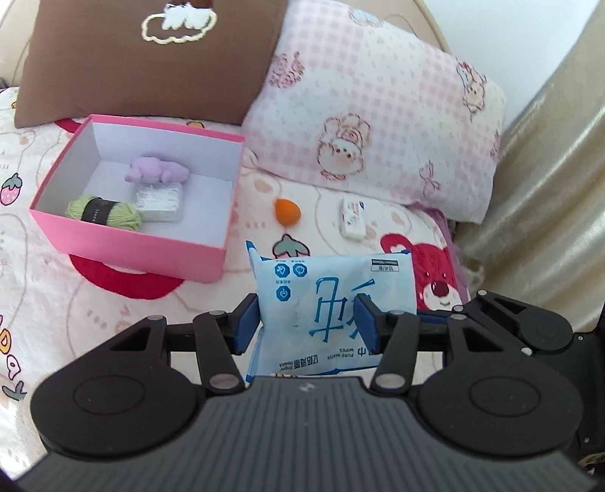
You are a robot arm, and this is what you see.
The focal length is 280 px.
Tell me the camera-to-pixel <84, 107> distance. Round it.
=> 43 cm
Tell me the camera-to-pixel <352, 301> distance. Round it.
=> 16 cm
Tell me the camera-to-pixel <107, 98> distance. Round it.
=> 44 cm
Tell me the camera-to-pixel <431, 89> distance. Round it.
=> 51 cm
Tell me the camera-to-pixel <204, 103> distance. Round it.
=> 51 cm
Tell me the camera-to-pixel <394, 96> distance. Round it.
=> 51 cm
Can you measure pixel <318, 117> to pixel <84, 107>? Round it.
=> 52 cm
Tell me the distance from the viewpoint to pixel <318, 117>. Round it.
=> 51 cm
